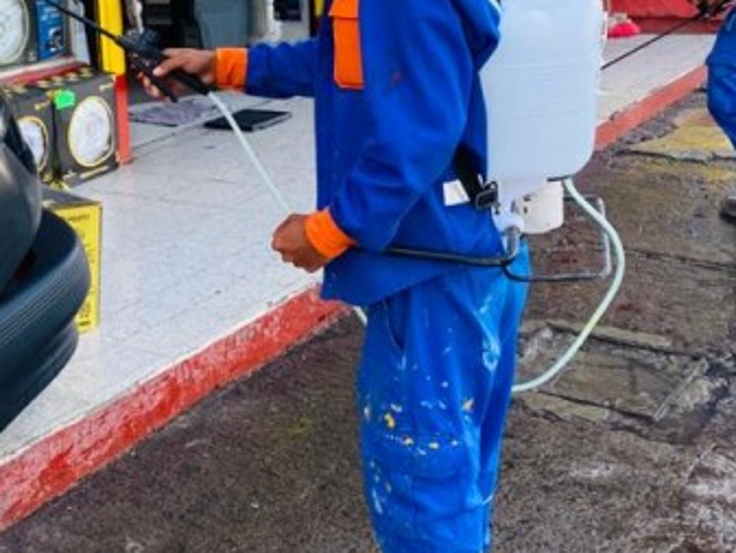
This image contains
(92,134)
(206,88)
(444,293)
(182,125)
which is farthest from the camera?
(182,125)

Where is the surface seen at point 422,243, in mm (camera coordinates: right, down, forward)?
(112, -70, 2634)

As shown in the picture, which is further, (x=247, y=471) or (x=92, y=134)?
(x=92, y=134)

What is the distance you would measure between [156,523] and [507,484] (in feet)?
3.41

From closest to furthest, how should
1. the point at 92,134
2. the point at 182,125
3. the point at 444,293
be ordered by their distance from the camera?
the point at 444,293 < the point at 92,134 < the point at 182,125

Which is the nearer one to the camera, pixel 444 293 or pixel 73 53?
pixel 444 293

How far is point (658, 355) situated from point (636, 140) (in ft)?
11.1

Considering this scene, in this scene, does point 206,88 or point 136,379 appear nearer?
point 206,88

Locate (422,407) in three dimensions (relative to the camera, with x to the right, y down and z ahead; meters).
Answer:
(0.11, 0.27, 2.66)

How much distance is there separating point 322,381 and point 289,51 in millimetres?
1699

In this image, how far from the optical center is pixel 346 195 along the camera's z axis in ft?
8.28

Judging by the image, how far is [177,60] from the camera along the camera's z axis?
304cm

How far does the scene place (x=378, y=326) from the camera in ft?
8.98

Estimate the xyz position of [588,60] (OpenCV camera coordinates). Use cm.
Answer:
(48, -47, 271)

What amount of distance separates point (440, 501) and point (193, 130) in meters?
4.88

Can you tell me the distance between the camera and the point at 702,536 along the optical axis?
357 centimetres

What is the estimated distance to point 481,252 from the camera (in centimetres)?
270

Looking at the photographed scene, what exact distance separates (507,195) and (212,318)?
77.4 inches

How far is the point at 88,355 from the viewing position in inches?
164

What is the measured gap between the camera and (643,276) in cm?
555

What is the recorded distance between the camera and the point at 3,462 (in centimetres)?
349

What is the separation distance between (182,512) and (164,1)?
5.21 metres

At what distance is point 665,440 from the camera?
13.5 feet
